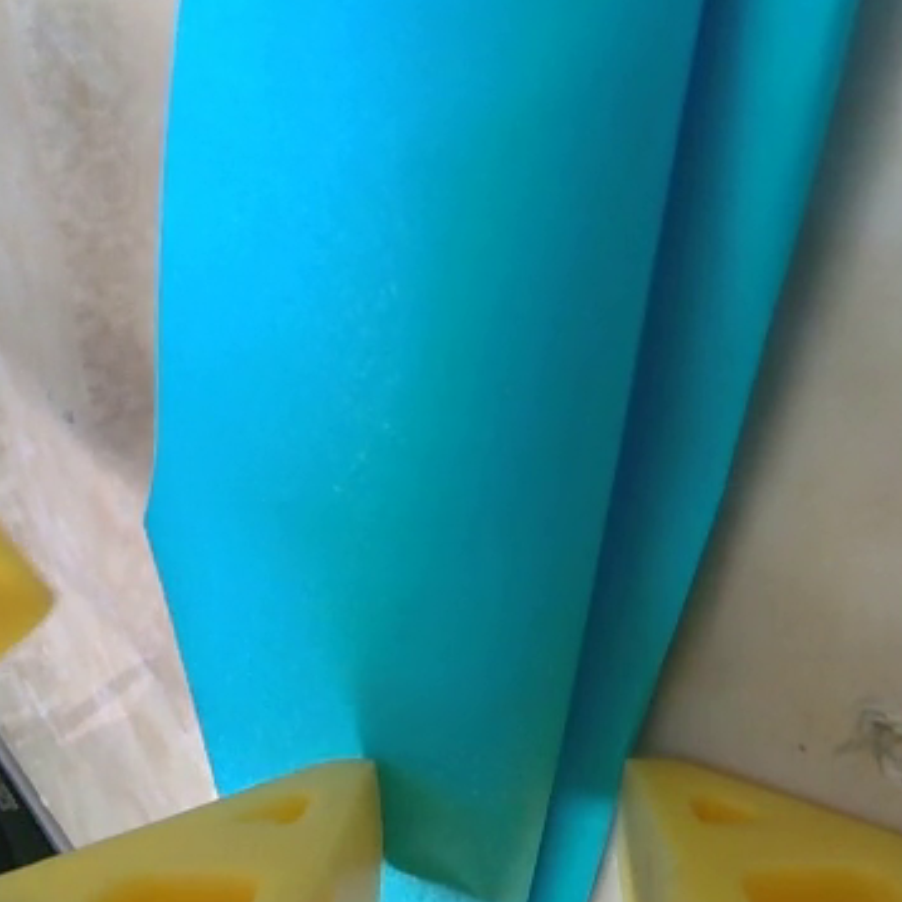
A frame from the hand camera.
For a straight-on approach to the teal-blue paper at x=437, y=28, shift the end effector 0.5 centimeters left and 6.8 centimeters up.
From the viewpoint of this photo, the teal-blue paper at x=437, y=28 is 7.1 centimeters away.
